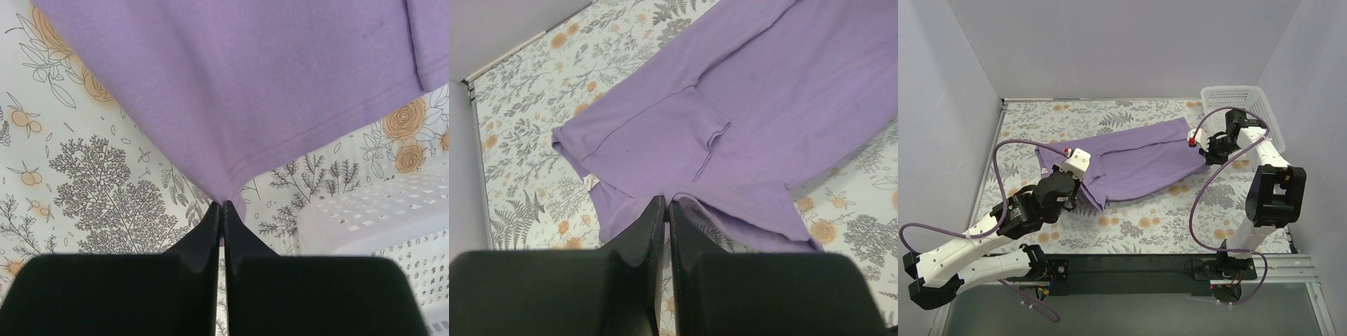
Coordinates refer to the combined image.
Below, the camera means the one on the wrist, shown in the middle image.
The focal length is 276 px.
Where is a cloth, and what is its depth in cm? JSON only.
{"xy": [744, 118], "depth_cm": 41.0}
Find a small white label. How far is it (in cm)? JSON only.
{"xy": [589, 183], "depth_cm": 45.6}
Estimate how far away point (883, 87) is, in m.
0.363
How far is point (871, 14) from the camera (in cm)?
39.4
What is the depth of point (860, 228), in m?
0.330
